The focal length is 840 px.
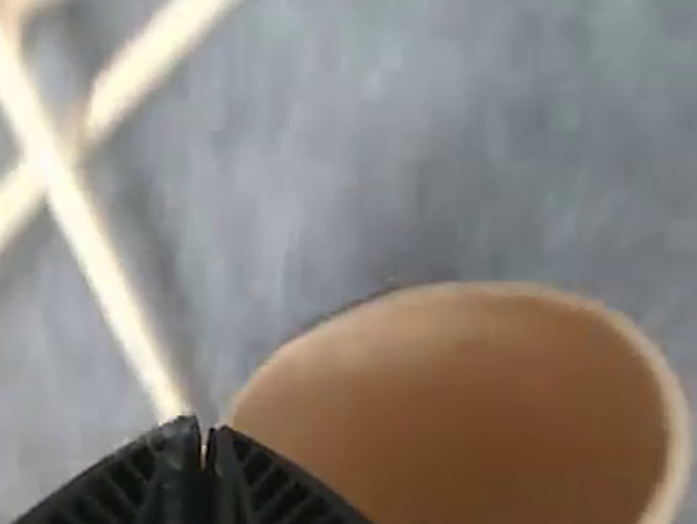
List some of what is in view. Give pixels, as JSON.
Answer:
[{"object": "loose paper cup", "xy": [473, 425]}]

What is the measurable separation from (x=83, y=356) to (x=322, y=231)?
55 millimetres

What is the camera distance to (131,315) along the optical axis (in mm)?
159

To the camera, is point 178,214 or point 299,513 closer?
point 299,513

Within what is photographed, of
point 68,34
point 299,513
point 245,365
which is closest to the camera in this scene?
point 299,513

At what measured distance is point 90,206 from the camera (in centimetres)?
15.4

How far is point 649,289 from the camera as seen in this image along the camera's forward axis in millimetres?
172

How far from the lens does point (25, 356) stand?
16.4cm

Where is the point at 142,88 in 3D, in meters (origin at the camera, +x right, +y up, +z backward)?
(-0.037, 0.031, -0.150)

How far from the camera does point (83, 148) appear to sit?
0.152 m

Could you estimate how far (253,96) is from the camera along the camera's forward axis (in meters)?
0.152

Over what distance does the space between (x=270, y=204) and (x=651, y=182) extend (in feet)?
0.233

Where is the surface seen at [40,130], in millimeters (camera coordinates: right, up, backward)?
(-55, 24, -148)

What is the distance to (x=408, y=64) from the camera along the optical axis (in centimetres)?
15.3

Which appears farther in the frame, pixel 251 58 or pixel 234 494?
pixel 251 58

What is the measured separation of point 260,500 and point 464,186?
0.247 feet

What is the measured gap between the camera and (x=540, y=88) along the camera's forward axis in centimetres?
15.7
